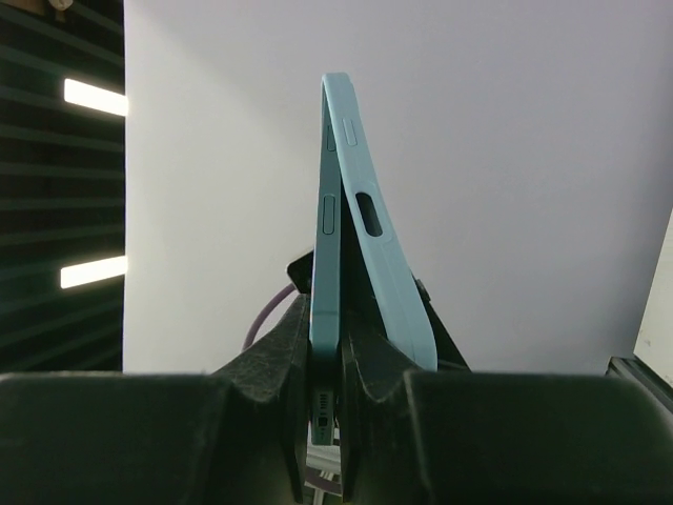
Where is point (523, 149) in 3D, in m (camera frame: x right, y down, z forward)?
(0.292, -0.157, 0.637)

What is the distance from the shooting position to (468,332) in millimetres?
702

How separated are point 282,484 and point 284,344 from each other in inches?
1.29

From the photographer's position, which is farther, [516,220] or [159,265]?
[159,265]

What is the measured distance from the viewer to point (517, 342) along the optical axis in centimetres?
68.5

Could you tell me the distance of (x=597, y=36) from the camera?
590mm

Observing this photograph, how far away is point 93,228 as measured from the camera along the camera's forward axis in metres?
2.042

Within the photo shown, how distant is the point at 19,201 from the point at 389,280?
6.769 feet

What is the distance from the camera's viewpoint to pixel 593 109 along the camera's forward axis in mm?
605

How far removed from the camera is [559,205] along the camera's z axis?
0.637 m

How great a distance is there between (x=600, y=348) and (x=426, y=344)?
0.692 m

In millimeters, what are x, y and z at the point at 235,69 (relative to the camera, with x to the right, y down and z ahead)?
(-172, -313, 712)

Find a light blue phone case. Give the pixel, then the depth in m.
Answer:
(396, 288), 0.116 m

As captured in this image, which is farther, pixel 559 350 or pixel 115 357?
pixel 115 357

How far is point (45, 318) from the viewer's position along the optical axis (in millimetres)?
1873

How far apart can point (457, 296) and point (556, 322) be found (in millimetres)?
160

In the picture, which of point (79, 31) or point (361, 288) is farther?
point (79, 31)

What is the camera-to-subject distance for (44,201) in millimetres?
1786
